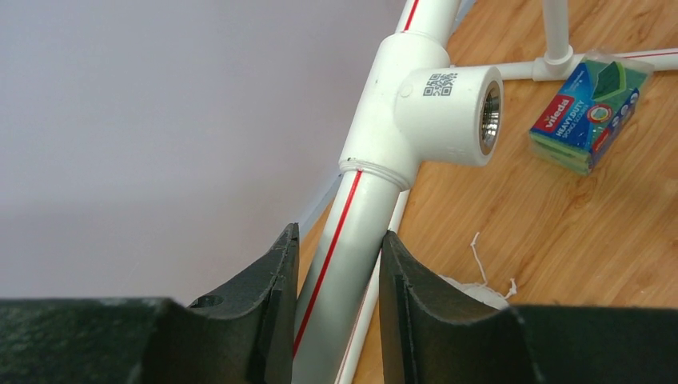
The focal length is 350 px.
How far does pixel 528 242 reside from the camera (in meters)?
0.452

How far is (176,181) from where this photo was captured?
1.628 feet

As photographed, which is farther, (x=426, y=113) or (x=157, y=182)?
(x=157, y=182)

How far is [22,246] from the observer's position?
1.368ft

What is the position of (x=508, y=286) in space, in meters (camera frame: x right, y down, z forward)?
(0.211, 0.118, 0.446)

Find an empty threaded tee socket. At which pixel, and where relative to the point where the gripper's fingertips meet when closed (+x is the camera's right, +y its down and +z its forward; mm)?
(452, 104), offset (41, -51, -22)

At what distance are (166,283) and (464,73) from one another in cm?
58.4

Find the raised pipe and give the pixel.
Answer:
(344, 240)

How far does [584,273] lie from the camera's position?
1.336ft

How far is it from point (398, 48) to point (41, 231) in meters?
0.495

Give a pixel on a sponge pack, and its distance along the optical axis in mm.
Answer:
[588,112], 408 mm

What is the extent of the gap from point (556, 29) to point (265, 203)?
0.499 m

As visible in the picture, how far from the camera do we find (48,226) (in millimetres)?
423

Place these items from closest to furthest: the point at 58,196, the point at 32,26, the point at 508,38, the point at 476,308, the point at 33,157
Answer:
the point at 476,308, the point at 32,26, the point at 33,157, the point at 58,196, the point at 508,38

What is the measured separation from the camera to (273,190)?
2.008ft

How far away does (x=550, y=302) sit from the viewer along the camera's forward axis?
1.360ft

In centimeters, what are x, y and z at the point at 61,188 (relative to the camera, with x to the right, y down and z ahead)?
(-34.4, -0.9, 41.4)

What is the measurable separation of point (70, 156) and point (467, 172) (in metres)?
0.530

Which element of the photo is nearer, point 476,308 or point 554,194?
point 476,308

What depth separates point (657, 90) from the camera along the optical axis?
0.433 m
